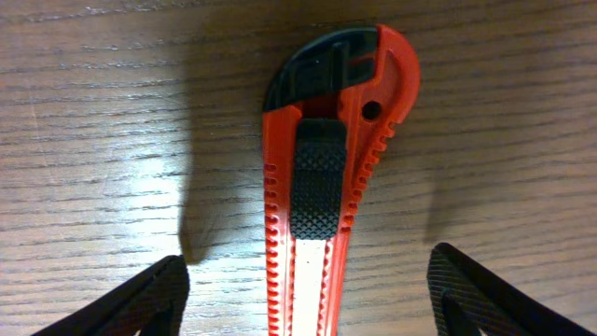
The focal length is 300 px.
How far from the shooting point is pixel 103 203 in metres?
0.093

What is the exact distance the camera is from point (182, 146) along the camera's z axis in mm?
86

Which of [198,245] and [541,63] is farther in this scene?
[198,245]

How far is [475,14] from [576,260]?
3.86 inches

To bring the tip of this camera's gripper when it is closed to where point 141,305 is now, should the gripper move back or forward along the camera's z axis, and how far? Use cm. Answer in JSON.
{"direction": "back", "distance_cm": 2.6}

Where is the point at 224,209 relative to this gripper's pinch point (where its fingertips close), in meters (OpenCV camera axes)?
(-0.022, -0.021, 0.001)

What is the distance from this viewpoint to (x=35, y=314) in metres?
0.111

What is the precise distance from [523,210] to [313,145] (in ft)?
0.256

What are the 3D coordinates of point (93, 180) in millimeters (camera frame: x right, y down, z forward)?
(-61, 4, 90)

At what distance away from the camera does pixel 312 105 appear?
7.6 cm

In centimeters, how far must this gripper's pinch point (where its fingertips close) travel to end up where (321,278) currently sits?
0.8

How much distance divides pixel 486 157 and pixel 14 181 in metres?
0.142

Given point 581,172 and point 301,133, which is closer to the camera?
point 301,133

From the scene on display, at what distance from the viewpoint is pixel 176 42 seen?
0.248ft

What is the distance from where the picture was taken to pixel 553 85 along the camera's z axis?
8.3cm

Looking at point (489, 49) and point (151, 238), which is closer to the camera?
point (489, 49)

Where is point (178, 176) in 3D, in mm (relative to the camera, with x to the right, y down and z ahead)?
(-35, 3, 90)

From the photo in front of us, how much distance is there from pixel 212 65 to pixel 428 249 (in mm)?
91

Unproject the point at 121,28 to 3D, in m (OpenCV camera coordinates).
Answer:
(-0.043, -0.034, 0.074)

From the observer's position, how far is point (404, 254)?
0.105m

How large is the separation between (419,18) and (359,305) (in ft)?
0.322

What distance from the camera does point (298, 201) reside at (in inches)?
3.12

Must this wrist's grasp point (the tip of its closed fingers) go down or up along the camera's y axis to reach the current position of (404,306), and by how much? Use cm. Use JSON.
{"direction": "down", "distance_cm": 1.9}

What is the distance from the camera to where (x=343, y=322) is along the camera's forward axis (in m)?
0.118
